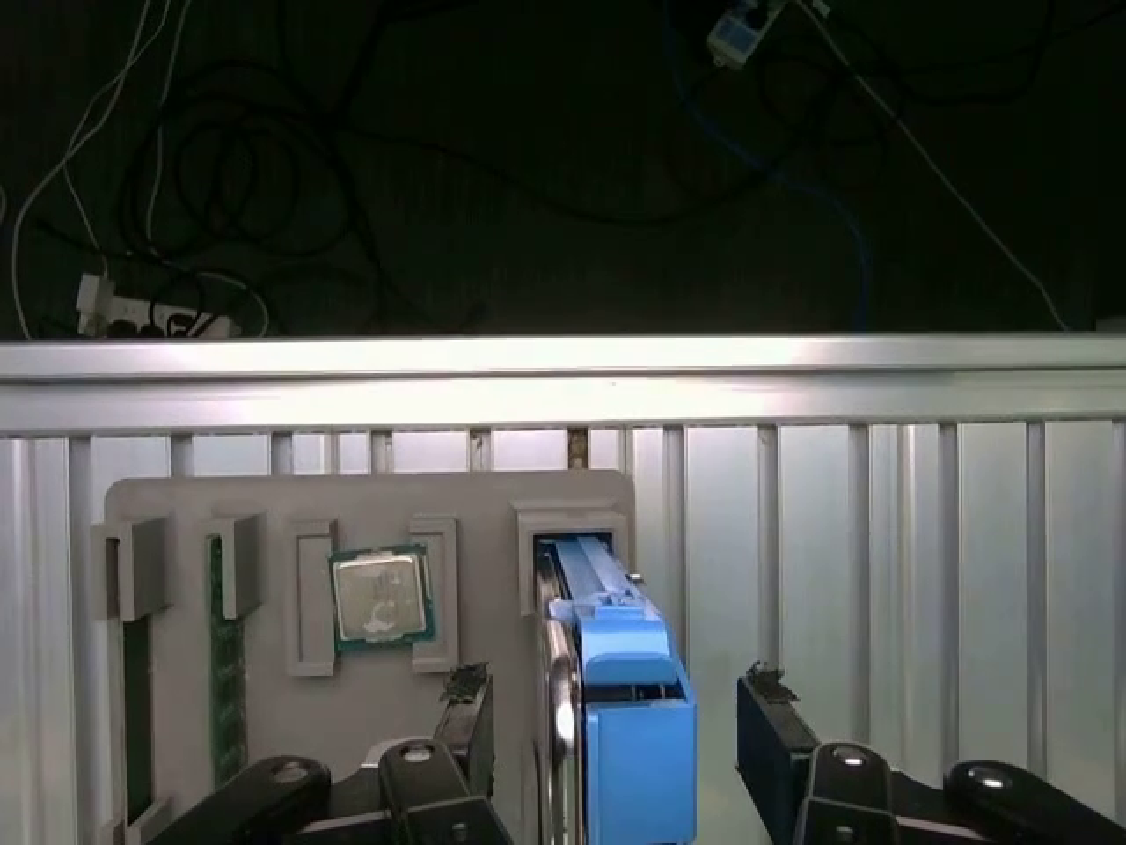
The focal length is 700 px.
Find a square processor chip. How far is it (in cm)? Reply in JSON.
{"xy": [379, 595], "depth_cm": 26.0}
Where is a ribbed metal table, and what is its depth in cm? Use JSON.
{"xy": [880, 581], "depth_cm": 29.4}
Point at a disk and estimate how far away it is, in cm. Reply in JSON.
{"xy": [625, 706], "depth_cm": 12.8}
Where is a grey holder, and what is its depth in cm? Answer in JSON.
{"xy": [175, 504], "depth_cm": 26.5}
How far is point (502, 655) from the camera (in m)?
0.27
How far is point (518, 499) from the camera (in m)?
0.28
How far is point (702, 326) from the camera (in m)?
1.11
